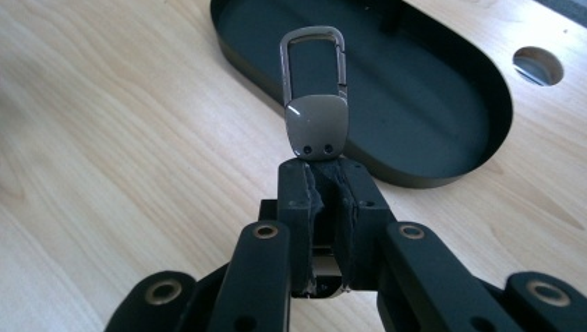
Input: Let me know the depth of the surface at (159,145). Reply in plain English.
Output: The surface at (159,145) lies at roughly 0.259 meters from the camera.
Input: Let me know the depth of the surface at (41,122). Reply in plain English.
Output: The surface at (41,122) lies at roughly 0.264 meters from the camera.
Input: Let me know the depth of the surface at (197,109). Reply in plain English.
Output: The surface at (197,109) lies at roughly 0.273 meters from the camera.
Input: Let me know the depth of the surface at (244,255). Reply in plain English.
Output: The surface at (244,255) lies at roughly 0.063 meters from the camera.
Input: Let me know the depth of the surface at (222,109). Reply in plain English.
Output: The surface at (222,109) lies at roughly 0.274 meters from the camera.
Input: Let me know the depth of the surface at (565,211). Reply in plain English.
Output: The surface at (565,211) lies at roughly 0.249 meters from the camera.
